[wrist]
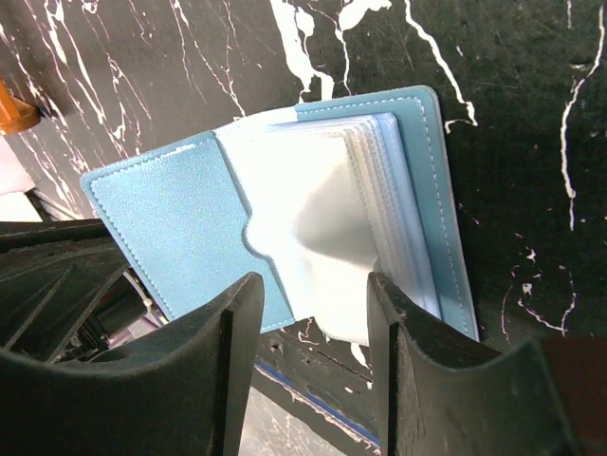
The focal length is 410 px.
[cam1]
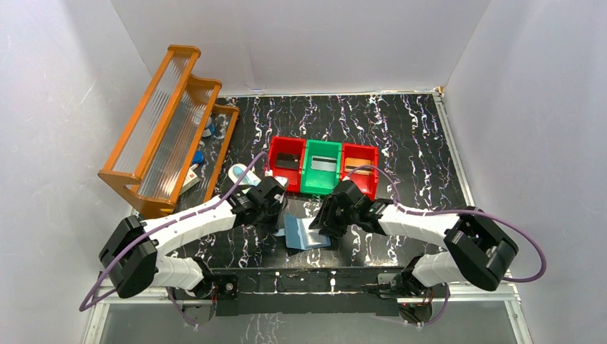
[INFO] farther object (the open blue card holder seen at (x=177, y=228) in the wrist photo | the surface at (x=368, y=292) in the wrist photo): The open blue card holder seen at (x=177, y=228) in the wrist photo
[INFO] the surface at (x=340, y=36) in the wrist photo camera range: 12.7 centimetres
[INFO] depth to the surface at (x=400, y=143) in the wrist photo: 13.1 centimetres
